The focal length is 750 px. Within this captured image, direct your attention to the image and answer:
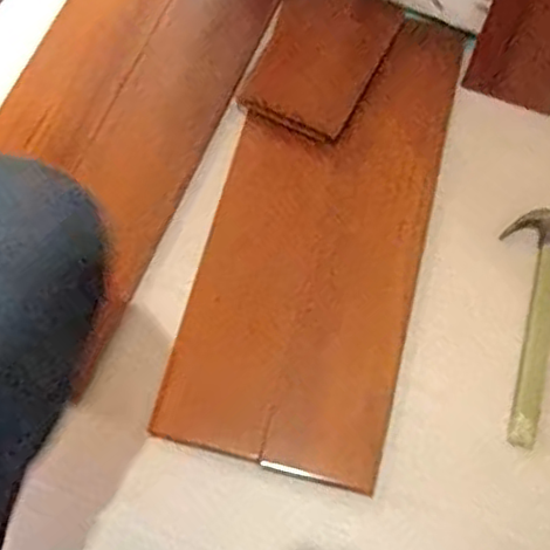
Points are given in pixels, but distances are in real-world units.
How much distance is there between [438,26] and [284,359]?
1.680 ft

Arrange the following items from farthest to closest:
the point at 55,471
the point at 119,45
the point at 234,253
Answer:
1. the point at 119,45
2. the point at 234,253
3. the point at 55,471

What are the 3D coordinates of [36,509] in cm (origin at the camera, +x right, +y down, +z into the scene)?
(-25.0, 24.7, 78.8)

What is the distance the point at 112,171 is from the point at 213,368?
272 millimetres

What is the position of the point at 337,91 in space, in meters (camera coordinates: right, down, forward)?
(0.080, -0.233, 0.956)

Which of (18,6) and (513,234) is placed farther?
(18,6)

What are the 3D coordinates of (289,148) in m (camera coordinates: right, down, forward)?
(0.019, -0.159, 0.941)

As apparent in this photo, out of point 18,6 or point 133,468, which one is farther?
point 18,6

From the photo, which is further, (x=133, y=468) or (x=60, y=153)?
(x=60, y=153)

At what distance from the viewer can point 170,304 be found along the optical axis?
34.48 inches

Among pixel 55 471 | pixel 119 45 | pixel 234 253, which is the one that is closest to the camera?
pixel 55 471

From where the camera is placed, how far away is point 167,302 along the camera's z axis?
0.877 meters

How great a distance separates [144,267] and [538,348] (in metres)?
0.477

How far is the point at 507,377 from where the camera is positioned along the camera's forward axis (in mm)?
859

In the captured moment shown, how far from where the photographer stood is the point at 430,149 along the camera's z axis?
95.9 centimetres

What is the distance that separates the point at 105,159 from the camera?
931 mm

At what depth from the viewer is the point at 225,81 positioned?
39.16 inches

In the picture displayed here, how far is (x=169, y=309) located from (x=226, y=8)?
0.442 m

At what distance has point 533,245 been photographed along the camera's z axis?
35.95 inches

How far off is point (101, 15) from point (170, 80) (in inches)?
5.49

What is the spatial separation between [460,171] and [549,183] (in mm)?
116

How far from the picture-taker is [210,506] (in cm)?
80.8

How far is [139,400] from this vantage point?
838mm
